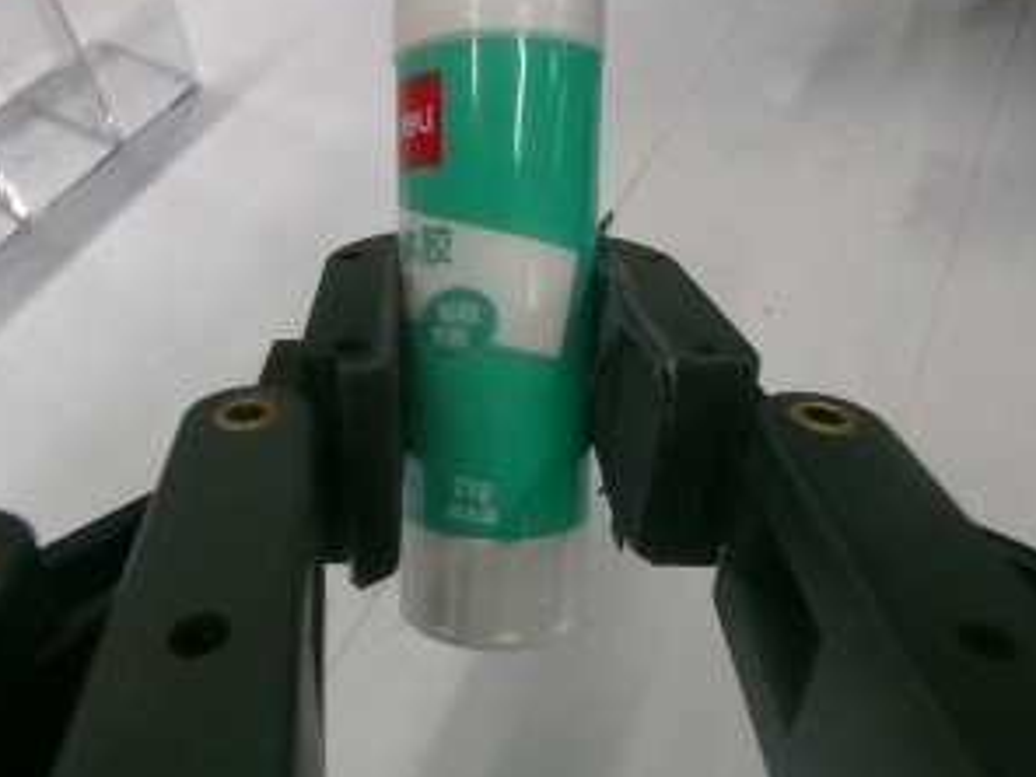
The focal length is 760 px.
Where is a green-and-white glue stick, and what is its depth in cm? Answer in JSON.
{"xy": [498, 26], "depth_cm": 8.5}
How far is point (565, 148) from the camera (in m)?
0.088
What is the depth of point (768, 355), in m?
0.201
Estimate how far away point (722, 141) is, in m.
0.250
